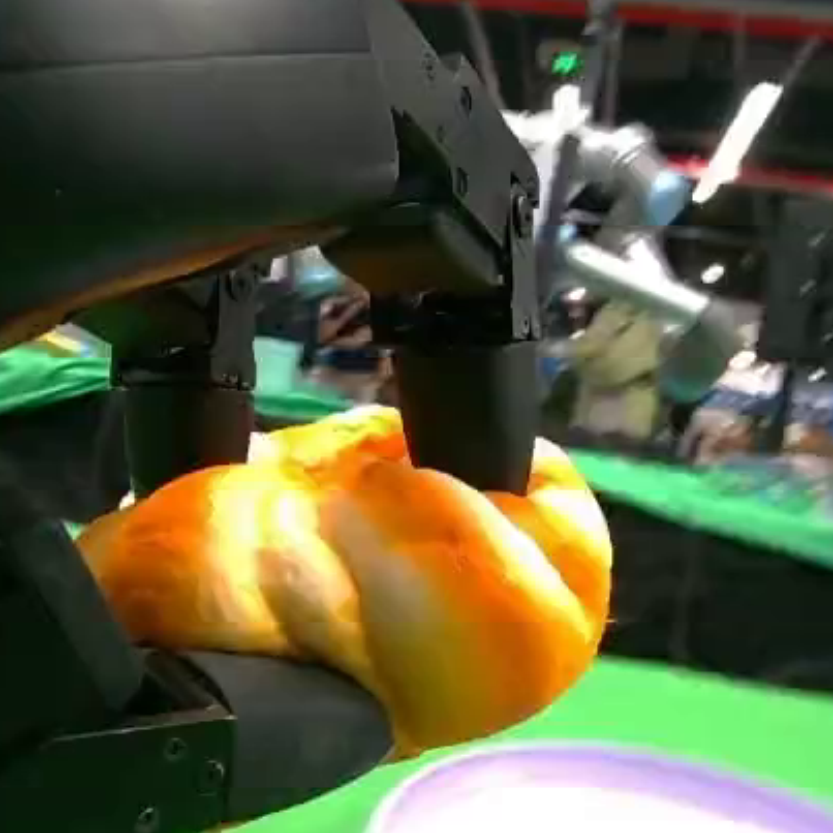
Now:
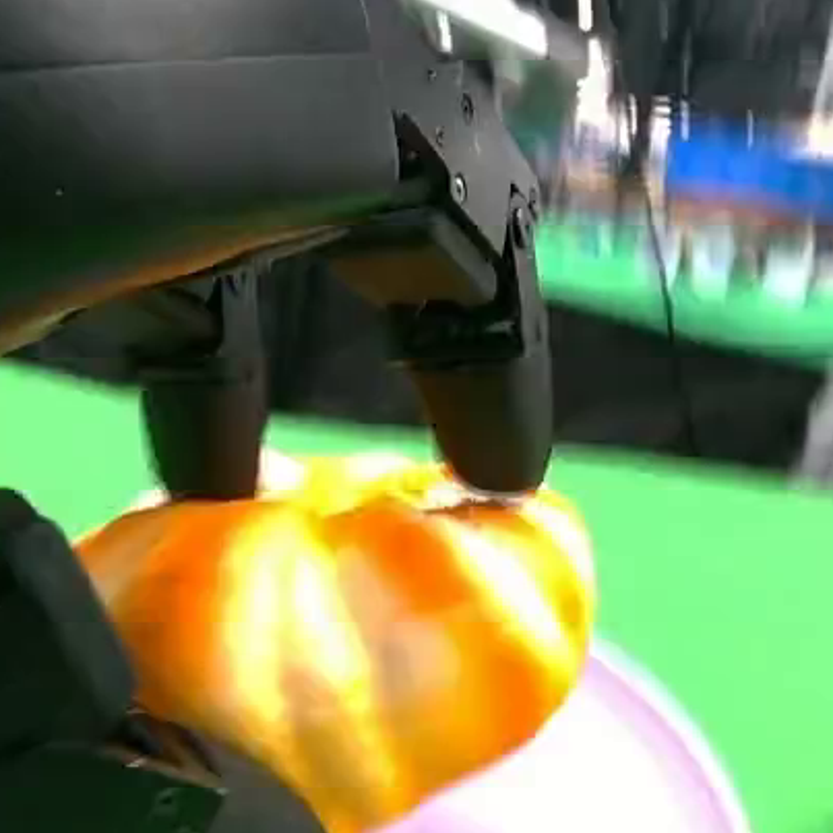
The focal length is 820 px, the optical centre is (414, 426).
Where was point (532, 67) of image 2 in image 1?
[686, 326]
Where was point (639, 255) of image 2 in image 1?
[814, 503]
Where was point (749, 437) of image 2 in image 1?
out of view
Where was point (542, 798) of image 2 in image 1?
out of view
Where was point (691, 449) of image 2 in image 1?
out of view
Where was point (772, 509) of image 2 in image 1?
out of view
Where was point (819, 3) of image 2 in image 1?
out of view
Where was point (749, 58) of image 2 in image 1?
out of view
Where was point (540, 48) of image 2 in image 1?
[697, 312]
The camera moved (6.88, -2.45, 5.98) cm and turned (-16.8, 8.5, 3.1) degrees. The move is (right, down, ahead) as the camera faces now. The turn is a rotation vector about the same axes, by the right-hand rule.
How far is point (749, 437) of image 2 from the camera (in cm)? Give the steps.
Match in image 1: out of view, so can't triangulate
Estimated depth ≈ 98.5 cm
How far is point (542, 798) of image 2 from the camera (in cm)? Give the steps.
Match in image 1: out of view, so can't triangulate
Estimated depth ≈ 21.5 cm
